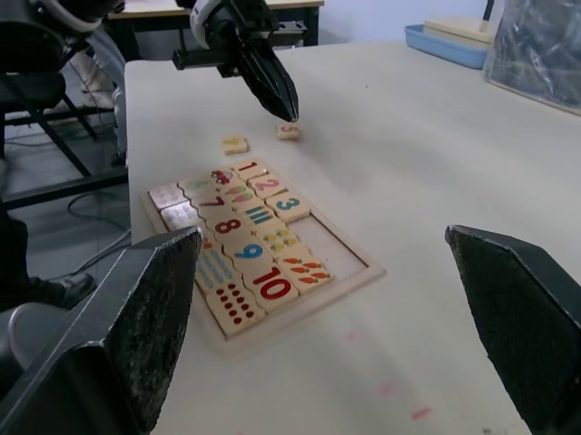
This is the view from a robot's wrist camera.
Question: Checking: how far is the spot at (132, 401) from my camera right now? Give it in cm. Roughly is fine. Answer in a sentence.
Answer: The spot at (132, 401) lies at roughly 6 cm from the camera.

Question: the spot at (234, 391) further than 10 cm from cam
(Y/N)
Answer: Y

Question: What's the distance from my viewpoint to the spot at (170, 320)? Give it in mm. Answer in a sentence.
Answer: The spot at (170, 320) appears at a camera distance of 77 mm.

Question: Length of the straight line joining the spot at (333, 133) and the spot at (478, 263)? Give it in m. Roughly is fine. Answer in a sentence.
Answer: A straight line from the spot at (333, 133) to the spot at (478, 263) would be 0.36 m long.

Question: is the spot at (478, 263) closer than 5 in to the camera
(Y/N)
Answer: Y

